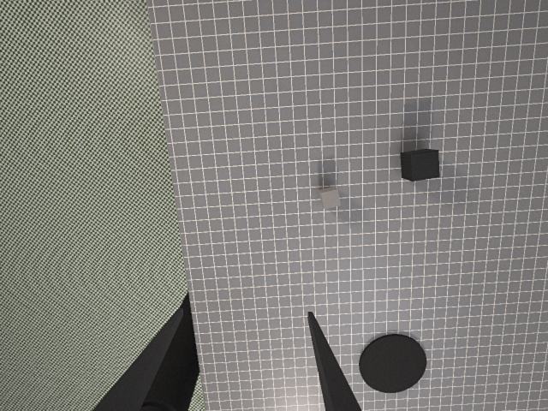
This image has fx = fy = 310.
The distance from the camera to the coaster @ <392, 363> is 18 inches.
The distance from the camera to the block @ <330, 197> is 15 inches.
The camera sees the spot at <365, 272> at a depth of 17 inches.
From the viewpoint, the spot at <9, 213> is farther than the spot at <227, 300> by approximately 32 inches.
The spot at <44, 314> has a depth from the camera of 54 inches.
